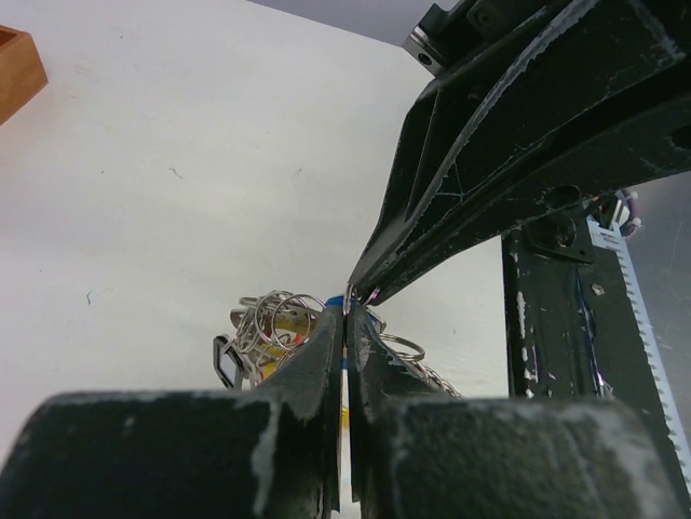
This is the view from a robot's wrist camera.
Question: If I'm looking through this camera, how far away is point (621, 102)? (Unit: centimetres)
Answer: Roughly 9.3 cm from the viewpoint.

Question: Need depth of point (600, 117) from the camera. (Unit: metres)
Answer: 0.096 m from the camera.

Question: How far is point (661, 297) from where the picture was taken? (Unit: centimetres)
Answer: Point (661, 297) sits about 39.9 cm away.

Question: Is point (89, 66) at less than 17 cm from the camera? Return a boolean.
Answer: false

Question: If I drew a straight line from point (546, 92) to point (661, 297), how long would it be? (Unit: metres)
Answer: Somewhere around 0.402 m.

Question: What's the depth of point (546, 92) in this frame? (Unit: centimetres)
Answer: Around 9.5 cm.

